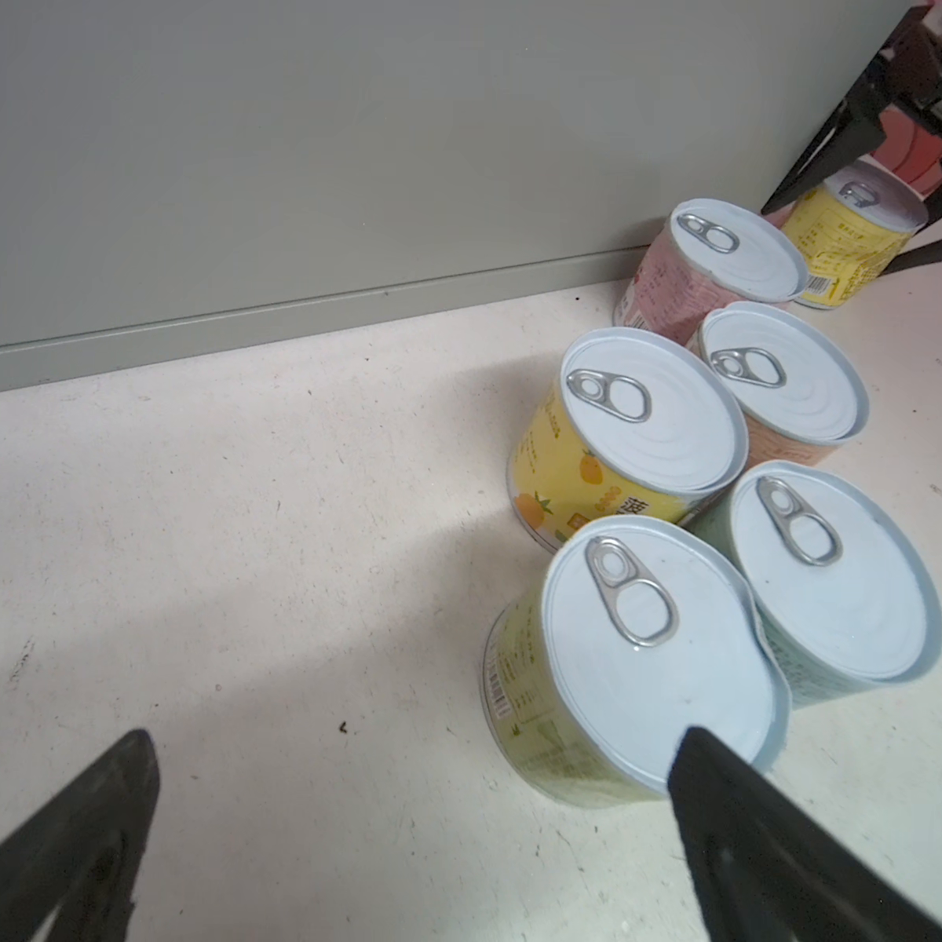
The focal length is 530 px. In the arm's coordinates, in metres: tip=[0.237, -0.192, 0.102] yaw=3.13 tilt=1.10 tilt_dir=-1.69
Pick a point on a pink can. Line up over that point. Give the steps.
Pink can: at (720, 257)
Going straight down, the gripper lands at: (350, 814)
Offset right in the picture ~ 0.166 m
Offset up in the picture ~ 0.220 m
Picture right, in the arm's axes = (cos(yaw), sin(yaw)) = (cos(3.13), sin(3.13)) = (-1.000, 0.012)
Picture up, in the arm's axes = (-sin(yaw), cos(yaw)) = (-0.012, -1.000)
Move = offset right * picture right + offset up * picture up = 0.166 * (-1.000, 0.012) + 0.220 * (-0.012, -1.000) = (-0.169, -0.218) m
New position = tip + move = (0.237, -0.192) + (-0.169, -0.218) = (0.068, -0.410) m
Distance to move = sqrt((-0.169)**2 + (-0.218)**2) = 0.276 m
Lined up already (within 0.02 m)? 0.276 >= 0.02, so no
